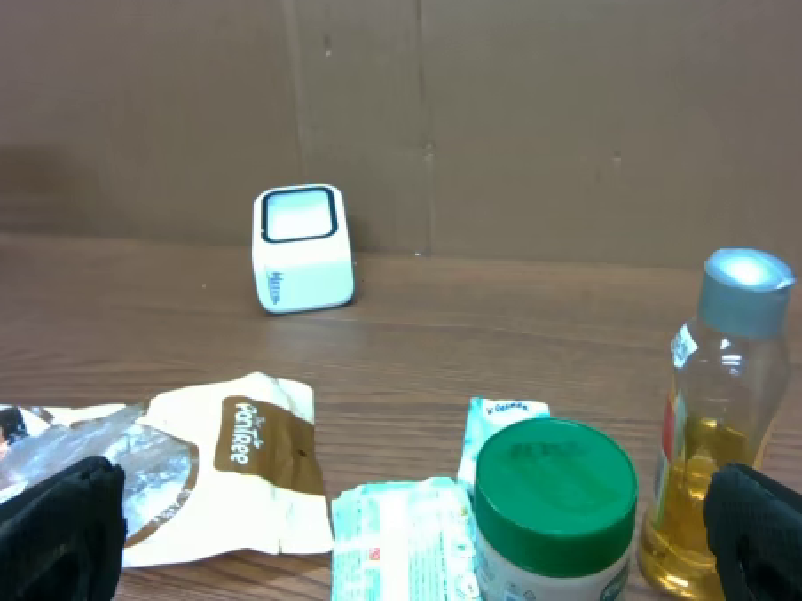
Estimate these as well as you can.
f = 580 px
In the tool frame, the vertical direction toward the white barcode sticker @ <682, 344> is down.
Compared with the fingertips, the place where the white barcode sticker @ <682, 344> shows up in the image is higher.
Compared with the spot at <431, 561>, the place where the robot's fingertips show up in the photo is higher.
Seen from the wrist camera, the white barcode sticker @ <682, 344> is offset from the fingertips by 10.3 cm to the right.
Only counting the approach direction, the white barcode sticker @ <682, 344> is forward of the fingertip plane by 13.3 cm.
